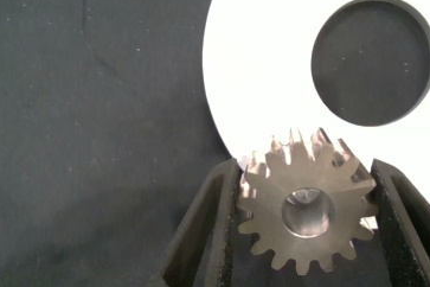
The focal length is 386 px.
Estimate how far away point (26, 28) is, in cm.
16.6
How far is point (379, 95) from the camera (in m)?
0.162
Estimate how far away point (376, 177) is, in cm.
11.1
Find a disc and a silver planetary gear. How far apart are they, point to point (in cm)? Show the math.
Disc: at (263, 46), depth ≈ 15.5 cm
Silver planetary gear: at (306, 212), depth ≈ 11.9 cm
Offset in the image plane ≈ 6.6 cm
Depth offset = 15.5 - 11.9 = 3.6 cm
Distance = √(offset in the image plane² + depth offset²) = √(6.6² + 3.6²) = 7.5 cm
